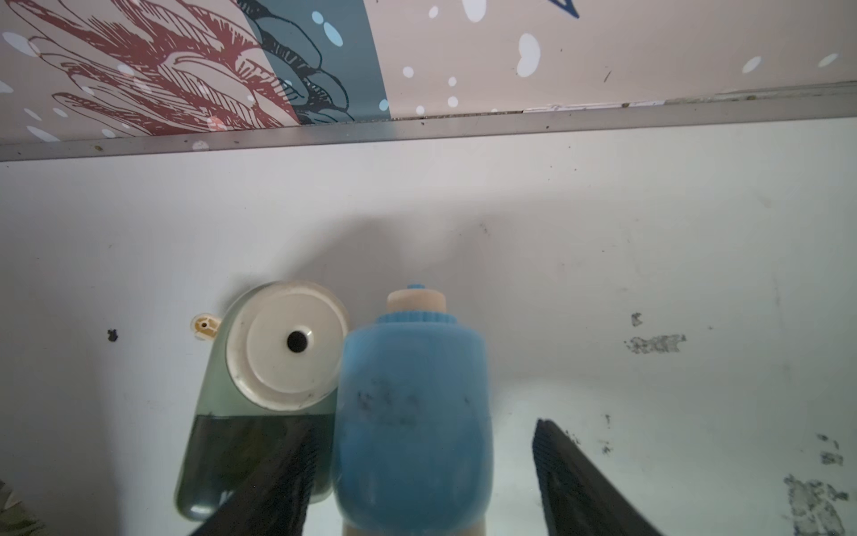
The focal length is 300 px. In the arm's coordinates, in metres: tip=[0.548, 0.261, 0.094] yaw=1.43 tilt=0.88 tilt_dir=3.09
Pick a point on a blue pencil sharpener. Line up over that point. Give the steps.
Blue pencil sharpener: at (413, 418)
Going straight down, the gripper lands at: (427, 436)
Gap right in the image ≈ -0.004 m
Gap up in the image ≈ 0.006 m
Image right, in the arm's axes = (cos(yaw), sin(yaw)) = (cos(1.43), sin(1.43)) = (0.140, 0.990)
Image up, in the arm's axes = (-sin(yaw), cos(yaw)) = (-0.990, 0.140)
Move = gap right × image right + gap up × image up = -0.004 × (0.140, 0.990) + 0.006 × (-0.990, 0.140) = (-0.006, -0.003) m
Goal = tip + move = (0.548, 0.261) + (-0.006, -0.003) = (0.542, 0.258) m
Distance to move = √((-0.006)² + (-0.003)²) = 0.007 m
Lined up before moving (within 0.02 m)? 0.007 < 0.02, so yes
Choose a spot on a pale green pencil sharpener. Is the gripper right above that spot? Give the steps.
Pale green pencil sharpener: at (215, 394)
Going straight down, the gripper lands at: (427, 436)
Gap right in the image ≈ -0.080 m
Gap up in the image ≈ 0.011 m
Image right, in the arm's axes = (cos(yaw), sin(yaw)) = (cos(1.43), sin(1.43)) = (0.140, 0.990)
Image up, in the arm's axes = (-sin(yaw), cos(yaw)) = (-0.990, 0.140)
Move = gap right × image right + gap up × image up = -0.080 × (0.140, 0.990) + 0.011 × (-0.990, 0.140) = (-0.022, -0.078) m
Goal = tip + move = (0.548, 0.261) + (-0.022, -0.078) = (0.526, 0.183) m
Distance to move = √((-0.022)² + (-0.078)²) = 0.081 m
Lined up (within 0.02 m)? 0.081 ≥ 0.02, so no
